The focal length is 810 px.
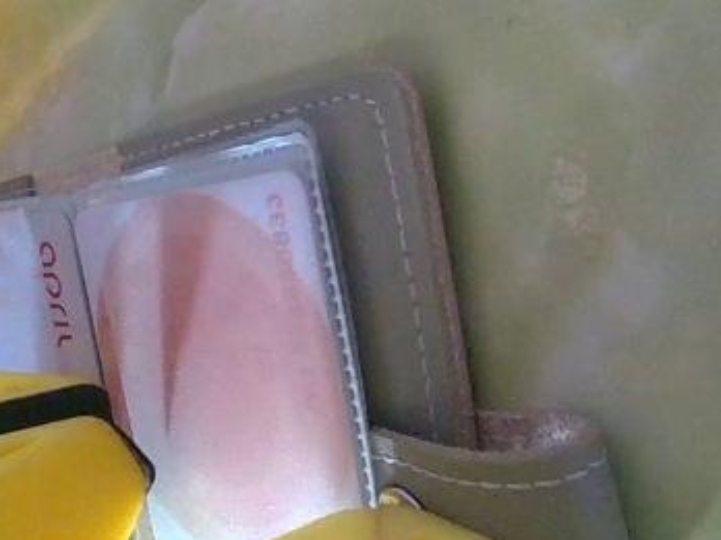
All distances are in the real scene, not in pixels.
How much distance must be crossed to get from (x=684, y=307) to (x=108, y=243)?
87 millimetres

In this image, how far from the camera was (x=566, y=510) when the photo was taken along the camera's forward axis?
0.081 meters

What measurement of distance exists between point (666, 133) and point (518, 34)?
0.019 metres

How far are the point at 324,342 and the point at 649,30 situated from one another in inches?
1.97

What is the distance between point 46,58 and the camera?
0.502ft

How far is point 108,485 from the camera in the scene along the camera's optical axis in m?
0.117

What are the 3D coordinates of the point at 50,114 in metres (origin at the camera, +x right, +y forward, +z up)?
(-0.060, 0.155, 0.030)

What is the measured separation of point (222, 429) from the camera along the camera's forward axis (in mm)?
113

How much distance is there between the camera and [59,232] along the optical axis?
0.452 feet

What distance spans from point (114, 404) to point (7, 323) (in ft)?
0.121

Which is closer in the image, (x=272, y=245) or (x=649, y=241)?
(x=649, y=241)

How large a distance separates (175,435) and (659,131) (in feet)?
0.269

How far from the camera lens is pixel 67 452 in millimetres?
112

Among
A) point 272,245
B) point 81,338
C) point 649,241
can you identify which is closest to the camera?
point 649,241

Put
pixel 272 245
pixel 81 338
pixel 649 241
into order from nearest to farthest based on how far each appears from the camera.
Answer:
pixel 649 241 → pixel 272 245 → pixel 81 338

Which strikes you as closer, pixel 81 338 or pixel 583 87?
pixel 583 87

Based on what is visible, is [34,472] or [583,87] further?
[34,472]

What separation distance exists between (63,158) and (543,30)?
0.105m

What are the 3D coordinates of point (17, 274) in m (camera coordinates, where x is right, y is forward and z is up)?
(-0.064, 0.150, -0.001)

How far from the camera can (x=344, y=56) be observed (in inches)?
3.94

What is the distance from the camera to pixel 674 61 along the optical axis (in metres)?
0.073

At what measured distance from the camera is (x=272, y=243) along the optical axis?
0.100m

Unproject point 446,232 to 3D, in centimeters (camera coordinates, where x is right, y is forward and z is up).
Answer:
(1.0, 9.4, 0.4)
